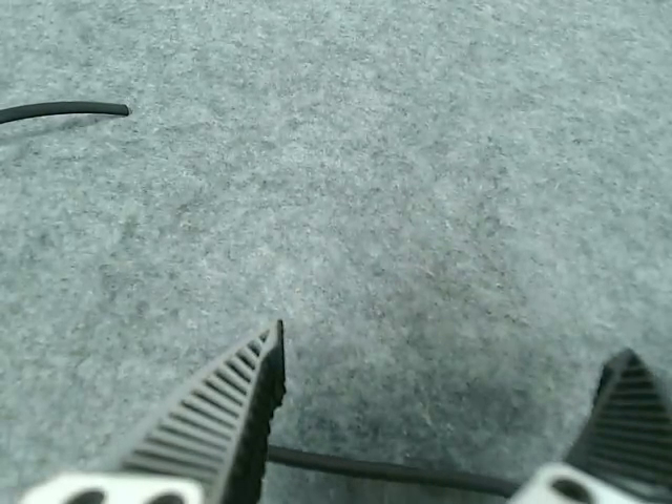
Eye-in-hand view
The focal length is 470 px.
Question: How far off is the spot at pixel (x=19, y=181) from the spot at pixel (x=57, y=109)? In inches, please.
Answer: 1.3 inches

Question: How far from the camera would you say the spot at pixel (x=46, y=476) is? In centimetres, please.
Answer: 14.2 centimetres

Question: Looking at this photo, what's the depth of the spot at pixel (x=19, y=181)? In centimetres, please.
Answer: 18.8 centimetres

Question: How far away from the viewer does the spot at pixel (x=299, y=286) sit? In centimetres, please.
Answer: 18.4 centimetres

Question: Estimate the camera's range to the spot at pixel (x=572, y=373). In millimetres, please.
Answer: 183 millimetres

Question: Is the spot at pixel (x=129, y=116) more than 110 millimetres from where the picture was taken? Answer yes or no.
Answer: Yes

